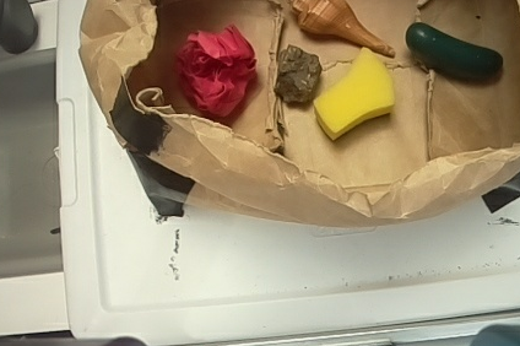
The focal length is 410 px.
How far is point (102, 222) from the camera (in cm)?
29.0
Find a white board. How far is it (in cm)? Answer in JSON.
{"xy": [330, 276], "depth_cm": 28.0}
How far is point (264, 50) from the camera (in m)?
0.293
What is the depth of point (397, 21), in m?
0.294
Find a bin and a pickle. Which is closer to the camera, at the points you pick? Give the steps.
Bin: at (292, 183), depth: about 16.0 cm
Pickle: at (451, 53), depth: about 26.8 cm
Comparison: 16.0 < 26.8
Closer: bin
